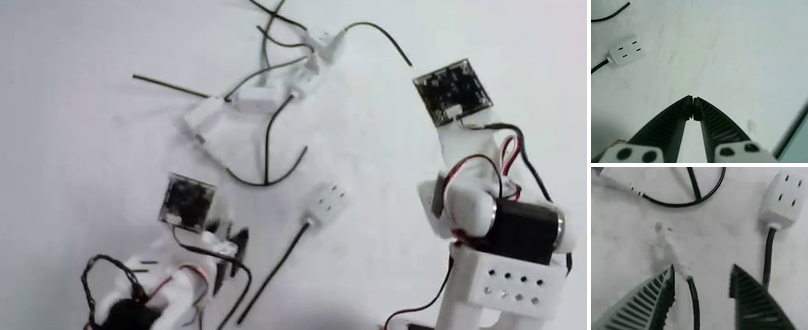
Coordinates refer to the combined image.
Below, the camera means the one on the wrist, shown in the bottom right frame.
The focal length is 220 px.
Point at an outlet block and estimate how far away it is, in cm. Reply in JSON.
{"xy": [782, 200], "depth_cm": 18.9}
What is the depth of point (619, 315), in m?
0.09
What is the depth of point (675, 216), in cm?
20.0
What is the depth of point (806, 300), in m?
0.18
